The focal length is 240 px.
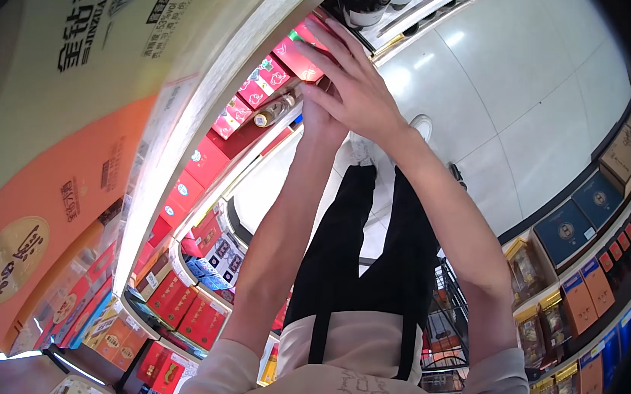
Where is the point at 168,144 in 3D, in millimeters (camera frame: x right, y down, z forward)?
(-134, -50, 183)

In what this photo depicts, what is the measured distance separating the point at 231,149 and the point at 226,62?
0.895 feet

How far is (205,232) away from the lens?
113.3 cm

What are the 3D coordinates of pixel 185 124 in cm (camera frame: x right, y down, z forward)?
(-10.8, -6.2, 16.9)

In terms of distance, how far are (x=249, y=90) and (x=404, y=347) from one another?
0.545m

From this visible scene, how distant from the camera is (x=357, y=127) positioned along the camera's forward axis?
29.0 cm

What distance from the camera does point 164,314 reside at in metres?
0.841

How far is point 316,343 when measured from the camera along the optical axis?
1.326 ft

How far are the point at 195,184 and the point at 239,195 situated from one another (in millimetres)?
1000

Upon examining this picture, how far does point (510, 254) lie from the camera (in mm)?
1001

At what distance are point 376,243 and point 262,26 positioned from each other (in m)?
1.233

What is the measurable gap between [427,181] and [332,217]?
0.447m

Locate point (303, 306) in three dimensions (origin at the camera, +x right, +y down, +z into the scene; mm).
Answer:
(-26, 252, 501)

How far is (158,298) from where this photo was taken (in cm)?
85.0

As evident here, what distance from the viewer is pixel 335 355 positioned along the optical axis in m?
0.377

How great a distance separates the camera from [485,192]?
98.7 cm

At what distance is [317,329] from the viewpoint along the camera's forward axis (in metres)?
0.429

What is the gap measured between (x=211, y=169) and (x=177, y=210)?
169 mm
